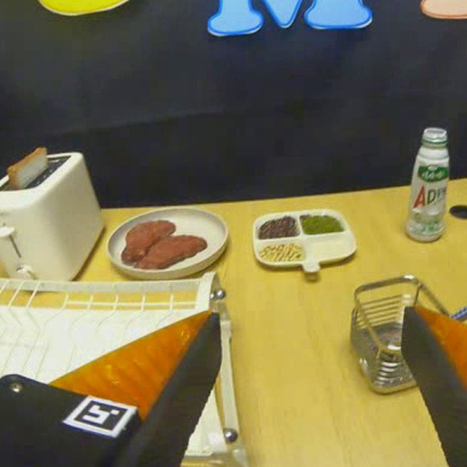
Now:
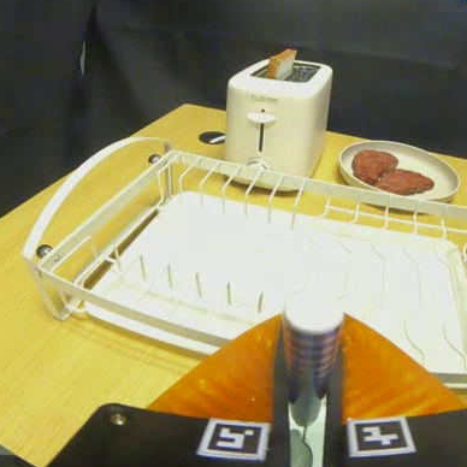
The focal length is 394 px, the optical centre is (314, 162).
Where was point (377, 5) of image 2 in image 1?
[127, 67]
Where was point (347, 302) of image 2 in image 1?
hidden
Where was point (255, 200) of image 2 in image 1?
[35, 304]
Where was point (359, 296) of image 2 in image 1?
hidden
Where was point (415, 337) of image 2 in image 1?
hidden
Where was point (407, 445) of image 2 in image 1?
on the gripper
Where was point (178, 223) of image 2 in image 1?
out of view
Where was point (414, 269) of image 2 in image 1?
hidden
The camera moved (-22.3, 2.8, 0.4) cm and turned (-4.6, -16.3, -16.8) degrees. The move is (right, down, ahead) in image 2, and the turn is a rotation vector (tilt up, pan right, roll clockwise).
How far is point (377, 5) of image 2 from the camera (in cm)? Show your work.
Same point in image 1: (127, 67)
Lens distortion: too large to triangulate
Depth by eye ≈ 79.4 cm
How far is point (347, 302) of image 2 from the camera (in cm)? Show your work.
Same point in image 1: hidden, so can't triangulate
Depth by eye ≈ 36.4 cm
